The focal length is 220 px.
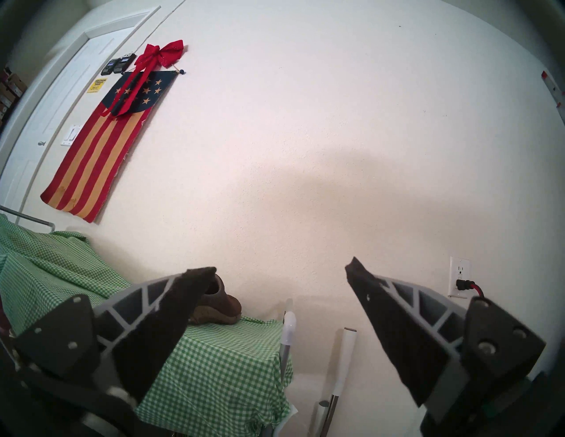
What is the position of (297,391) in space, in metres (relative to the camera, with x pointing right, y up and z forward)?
(0.045, -0.438, 0.472)

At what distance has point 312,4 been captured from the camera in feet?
3.199

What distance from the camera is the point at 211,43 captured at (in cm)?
90.2

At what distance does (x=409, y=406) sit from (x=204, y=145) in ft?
3.211

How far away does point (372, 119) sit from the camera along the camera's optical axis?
704 millimetres

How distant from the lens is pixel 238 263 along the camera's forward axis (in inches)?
22.97

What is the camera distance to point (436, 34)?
0.871 metres

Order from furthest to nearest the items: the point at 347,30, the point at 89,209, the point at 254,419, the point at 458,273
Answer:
1. the point at 347,30
2. the point at 89,209
3. the point at 458,273
4. the point at 254,419

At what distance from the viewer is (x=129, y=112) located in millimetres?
790

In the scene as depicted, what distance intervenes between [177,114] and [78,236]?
0.551 meters

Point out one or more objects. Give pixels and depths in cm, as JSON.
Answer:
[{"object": "top clog", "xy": [220, 305], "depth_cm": 37.9}]

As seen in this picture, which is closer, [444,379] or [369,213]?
[444,379]

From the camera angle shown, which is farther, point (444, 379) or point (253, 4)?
point (253, 4)

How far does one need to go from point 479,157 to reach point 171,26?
1619 millimetres

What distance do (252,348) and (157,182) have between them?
62.4 centimetres

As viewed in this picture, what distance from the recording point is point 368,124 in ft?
2.288

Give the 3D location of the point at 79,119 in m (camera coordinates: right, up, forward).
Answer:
(-0.943, 0.445, 0.824)

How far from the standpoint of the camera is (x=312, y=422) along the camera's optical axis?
1.450ft
